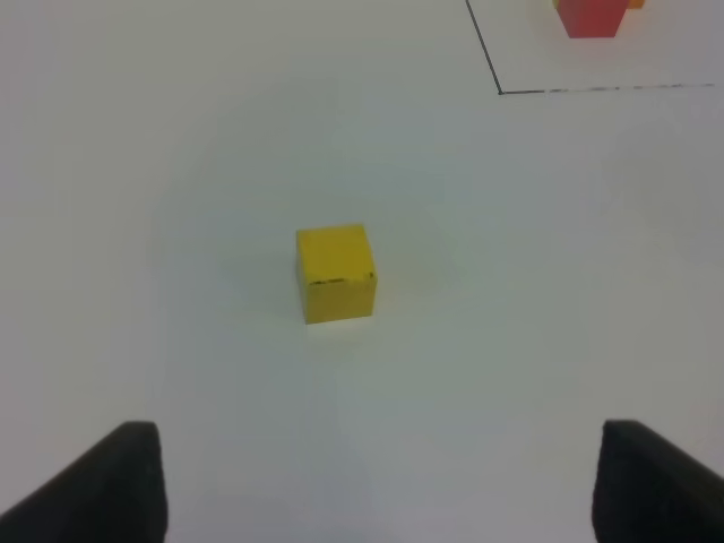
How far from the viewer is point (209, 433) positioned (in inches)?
14.10

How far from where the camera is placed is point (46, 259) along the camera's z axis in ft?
1.351

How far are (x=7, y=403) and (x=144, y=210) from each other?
0.458 ft

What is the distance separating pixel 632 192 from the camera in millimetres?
471

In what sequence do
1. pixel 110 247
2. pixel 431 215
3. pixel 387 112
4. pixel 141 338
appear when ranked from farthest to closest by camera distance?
pixel 387 112, pixel 431 215, pixel 110 247, pixel 141 338

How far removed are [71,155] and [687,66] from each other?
0.468 m

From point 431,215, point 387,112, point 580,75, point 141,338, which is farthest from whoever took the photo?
point 580,75

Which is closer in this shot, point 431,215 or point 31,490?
point 31,490

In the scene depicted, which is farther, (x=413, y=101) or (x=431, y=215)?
(x=413, y=101)

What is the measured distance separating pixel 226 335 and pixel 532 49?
342mm

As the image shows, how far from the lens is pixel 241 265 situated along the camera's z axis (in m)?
0.419

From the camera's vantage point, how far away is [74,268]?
0.409 m

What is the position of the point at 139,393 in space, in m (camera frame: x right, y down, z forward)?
(-0.122, 0.063, 0.368)

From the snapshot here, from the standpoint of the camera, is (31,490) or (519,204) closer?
(31,490)

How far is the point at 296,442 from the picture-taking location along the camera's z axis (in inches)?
14.09

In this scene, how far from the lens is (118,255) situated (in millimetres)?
417

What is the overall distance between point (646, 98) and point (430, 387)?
30.1cm

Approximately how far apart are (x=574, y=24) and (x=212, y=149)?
1.010 ft

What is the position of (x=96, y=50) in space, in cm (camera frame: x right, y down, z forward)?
(-20.3, -16.9, 51.9)

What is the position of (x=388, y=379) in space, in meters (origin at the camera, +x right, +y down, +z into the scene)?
(0.011, 0.058, 0.382)

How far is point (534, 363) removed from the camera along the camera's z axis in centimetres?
39.3

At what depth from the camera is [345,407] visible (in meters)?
0.371

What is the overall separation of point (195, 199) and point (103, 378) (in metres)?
0.131
